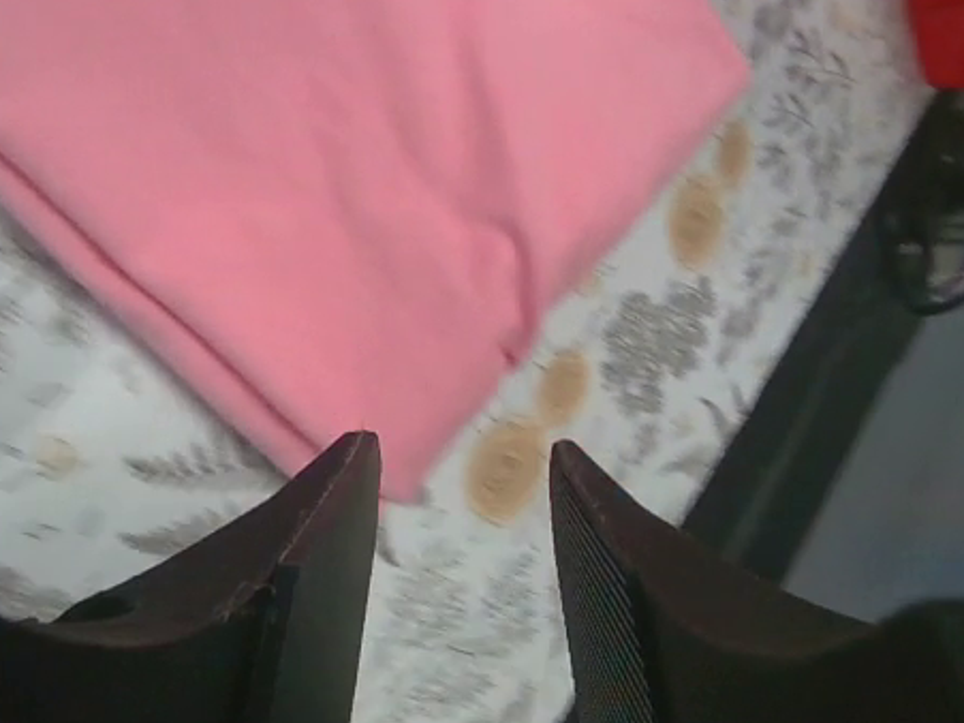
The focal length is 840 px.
What's the forward offset of the fabric at 345,86 from the fingertips along the tool axis?
a. 7.4 cm b. 10.4 cm
b.
How far is the fabric at 345,86 laterally from where the fingertips are?
a. left by 2.9 cm b. right by 2.9 cm
a.
